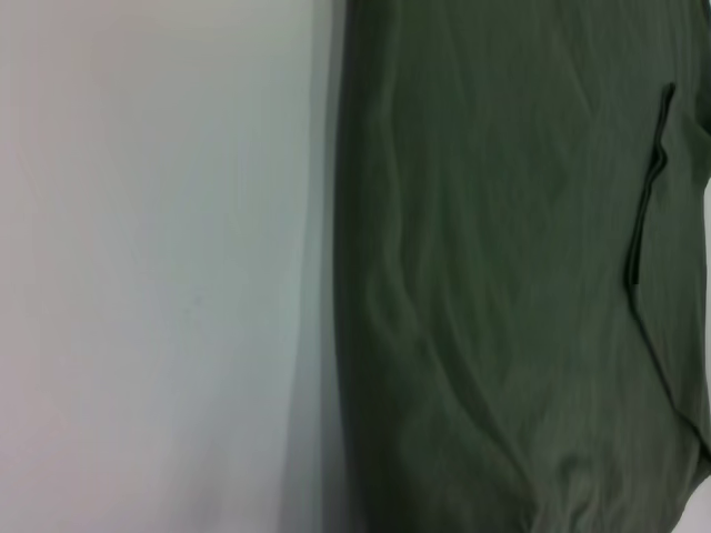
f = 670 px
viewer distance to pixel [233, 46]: 0.15 meters
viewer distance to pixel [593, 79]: 0.34 meters
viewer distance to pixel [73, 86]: 0.12 meters
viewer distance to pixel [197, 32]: 0.14 meters
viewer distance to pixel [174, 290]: 0.13 meters
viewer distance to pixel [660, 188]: 0.42 meters
